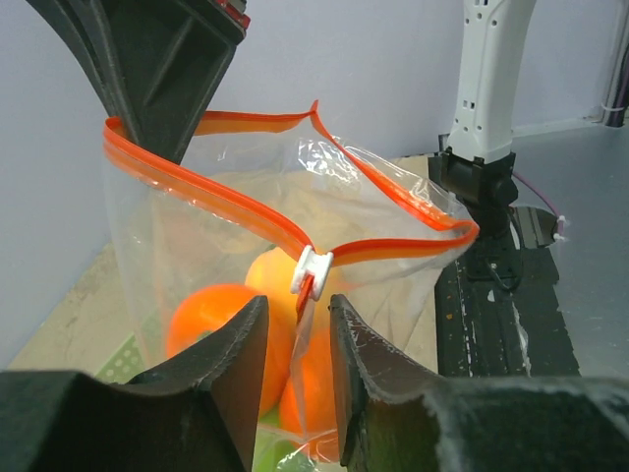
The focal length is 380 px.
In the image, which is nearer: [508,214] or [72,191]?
[508,214]

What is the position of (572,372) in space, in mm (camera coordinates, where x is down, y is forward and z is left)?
(140, 400, -268)

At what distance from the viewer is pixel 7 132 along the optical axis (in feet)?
2.23

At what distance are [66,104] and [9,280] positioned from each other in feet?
1.23

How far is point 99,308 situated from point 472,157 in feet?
2.19

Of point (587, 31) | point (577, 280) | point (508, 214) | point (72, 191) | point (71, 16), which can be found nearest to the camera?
point (71, 16)

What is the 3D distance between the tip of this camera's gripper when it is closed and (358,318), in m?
0.04

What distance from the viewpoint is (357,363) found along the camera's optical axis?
0.08 metres

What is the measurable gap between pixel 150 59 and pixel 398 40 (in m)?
0.61

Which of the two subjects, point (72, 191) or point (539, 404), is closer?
point (539, 404)

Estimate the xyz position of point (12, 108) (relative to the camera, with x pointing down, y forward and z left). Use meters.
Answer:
(-0.238, 0.689, 0.560)

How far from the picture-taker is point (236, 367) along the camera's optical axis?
0.09 metres

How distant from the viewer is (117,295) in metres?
0.71

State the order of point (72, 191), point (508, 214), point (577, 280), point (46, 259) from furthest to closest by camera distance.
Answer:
point (72, 191) > point (46, 259) > point (508, 214) > point (577, 280)

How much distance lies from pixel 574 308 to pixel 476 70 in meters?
0.30

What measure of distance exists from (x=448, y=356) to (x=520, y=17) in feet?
1.23

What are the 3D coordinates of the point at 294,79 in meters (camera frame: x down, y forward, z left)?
(-0.318, 0.756, 0.050)

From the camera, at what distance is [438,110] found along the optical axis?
0.75 m

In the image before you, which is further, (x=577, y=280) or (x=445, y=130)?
(x=445, y=130)

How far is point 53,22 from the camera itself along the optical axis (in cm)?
17.5

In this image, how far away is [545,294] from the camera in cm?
47.3

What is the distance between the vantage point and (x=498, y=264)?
1.713 ft

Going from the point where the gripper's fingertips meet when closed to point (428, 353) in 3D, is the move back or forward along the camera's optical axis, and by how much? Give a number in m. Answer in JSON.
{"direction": "forward", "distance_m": 0.320}

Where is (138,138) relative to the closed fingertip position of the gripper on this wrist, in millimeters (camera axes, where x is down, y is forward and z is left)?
(-70, 21, 73)

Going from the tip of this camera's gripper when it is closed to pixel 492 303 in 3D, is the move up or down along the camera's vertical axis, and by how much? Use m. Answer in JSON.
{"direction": "down", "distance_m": 0.057}

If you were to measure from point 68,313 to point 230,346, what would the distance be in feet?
2.51

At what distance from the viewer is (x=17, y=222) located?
26.84 inches
